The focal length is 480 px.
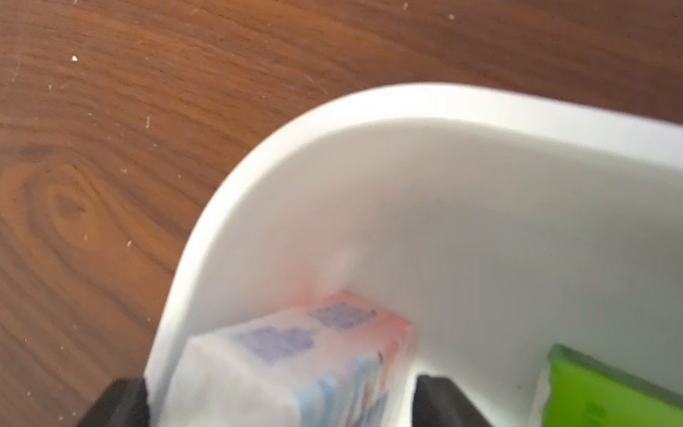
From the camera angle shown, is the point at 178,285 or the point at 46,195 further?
the point at 46,195

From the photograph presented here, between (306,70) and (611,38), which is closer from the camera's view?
(611,38)

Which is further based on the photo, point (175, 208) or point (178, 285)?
point (175, 208)

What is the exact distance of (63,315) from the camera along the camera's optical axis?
190 mm

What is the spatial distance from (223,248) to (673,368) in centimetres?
10.5

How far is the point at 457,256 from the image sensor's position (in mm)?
142

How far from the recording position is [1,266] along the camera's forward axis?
7.98 inches

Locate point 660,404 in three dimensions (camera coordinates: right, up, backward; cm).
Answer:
(5.6, -3.1, -10.4)

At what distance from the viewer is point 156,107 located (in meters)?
0.18

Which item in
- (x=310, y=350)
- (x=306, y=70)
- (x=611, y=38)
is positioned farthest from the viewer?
(x=306, y=70)

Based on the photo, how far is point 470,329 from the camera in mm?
142

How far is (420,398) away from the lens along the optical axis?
0.10 m

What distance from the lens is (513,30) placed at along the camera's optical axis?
0.476 ft

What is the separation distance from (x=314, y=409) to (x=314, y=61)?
11.5 cm

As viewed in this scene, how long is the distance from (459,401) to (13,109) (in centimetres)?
22.6

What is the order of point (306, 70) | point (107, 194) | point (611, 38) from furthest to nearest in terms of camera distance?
point (107, 194) → point (306, 70) → point (611, 38)

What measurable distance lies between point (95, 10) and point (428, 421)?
0.662ft

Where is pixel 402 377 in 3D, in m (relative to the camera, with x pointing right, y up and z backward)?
(0.014, -0.038, -0.134)

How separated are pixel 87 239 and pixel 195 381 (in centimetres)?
14.1

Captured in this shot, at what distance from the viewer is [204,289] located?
3.97 inches

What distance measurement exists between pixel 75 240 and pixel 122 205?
0.095ft

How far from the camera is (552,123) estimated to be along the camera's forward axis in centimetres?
8.0

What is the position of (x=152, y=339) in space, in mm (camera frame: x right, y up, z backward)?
(-71, -43, -177)
